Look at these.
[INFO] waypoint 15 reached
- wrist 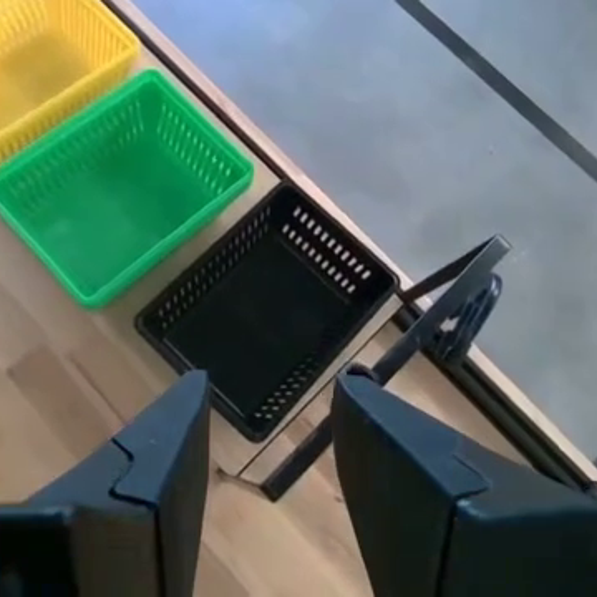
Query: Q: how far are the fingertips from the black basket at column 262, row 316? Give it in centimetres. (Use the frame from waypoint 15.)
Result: 31.3
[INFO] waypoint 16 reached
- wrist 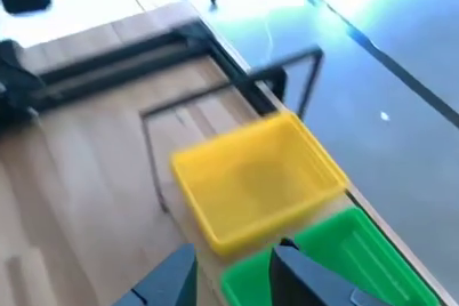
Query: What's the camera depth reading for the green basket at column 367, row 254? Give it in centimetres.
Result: 36.1
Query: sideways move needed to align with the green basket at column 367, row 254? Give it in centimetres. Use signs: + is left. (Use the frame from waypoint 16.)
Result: -15.3
